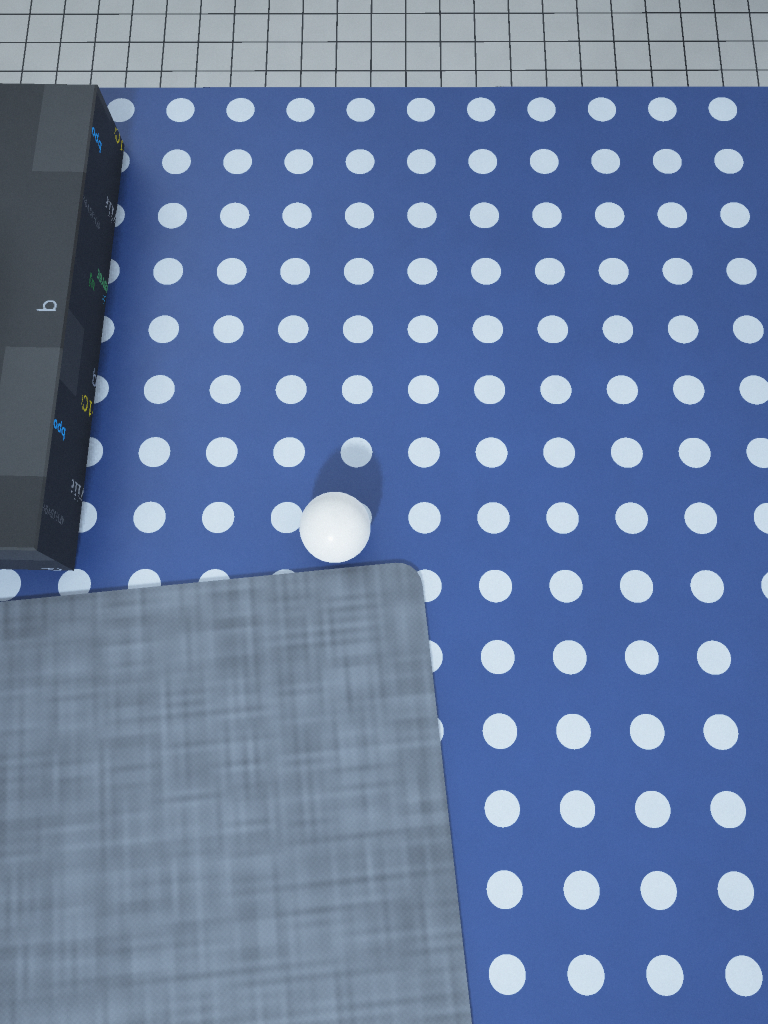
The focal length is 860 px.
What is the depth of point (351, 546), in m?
0.296
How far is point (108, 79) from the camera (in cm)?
114.8
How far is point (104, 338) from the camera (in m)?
0.338
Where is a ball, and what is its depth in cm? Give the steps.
Location: (334, 527)
Edges: (299, 527), (369, 527)
Span in the image = 369 - 299 = 70 px
Real span ≈ 2.4 cm
Distance = focal length · real span / span in the image = 860 · 2.4 / 70 = 29.5 cm
